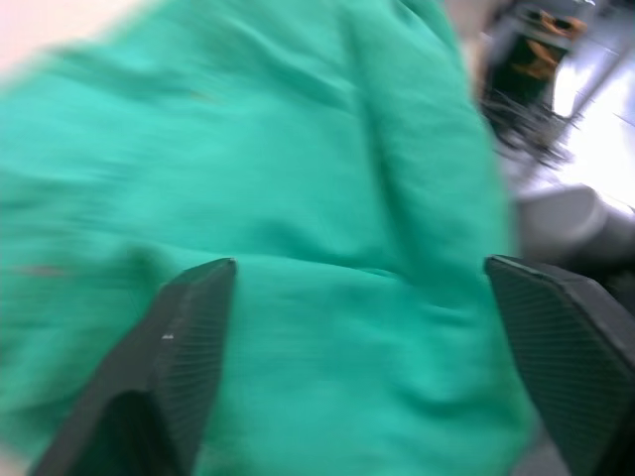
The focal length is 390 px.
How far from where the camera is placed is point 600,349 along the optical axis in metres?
0.062

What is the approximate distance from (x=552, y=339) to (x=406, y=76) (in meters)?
0.126

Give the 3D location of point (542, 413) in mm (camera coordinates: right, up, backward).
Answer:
(45, -35, -77)

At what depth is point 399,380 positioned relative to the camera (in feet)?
0.343

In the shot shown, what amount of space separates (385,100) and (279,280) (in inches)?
3.72

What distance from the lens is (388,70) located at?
165 mm

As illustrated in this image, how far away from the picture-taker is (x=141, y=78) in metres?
0.166

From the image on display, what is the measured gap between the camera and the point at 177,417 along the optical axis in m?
0.062

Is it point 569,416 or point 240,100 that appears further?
point 240,100

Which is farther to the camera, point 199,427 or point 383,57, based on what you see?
point 383,57

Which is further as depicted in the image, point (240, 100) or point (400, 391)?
point (240, 100)

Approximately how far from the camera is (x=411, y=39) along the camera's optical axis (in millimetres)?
177

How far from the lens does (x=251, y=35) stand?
17.7cm

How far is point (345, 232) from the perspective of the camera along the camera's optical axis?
130 millimetres

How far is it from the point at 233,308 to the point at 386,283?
1.93 inches

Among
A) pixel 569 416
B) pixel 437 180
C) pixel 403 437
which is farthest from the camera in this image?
pixel 437 180

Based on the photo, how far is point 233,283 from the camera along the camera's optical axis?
9.0 centimetres

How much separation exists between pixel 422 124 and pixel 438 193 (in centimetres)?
3.3

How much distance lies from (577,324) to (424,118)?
10.7 cm

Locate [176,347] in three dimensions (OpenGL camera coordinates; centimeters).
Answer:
(-2.3, -1.8, -6.3)

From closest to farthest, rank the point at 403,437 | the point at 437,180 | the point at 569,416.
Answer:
1. the point at 569,416
2. the point at 403,437
3. the point at 437,180

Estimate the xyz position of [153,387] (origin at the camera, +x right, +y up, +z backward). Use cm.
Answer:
(-2.4, -2.2, -5.6)

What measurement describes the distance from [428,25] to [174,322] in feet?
0.647
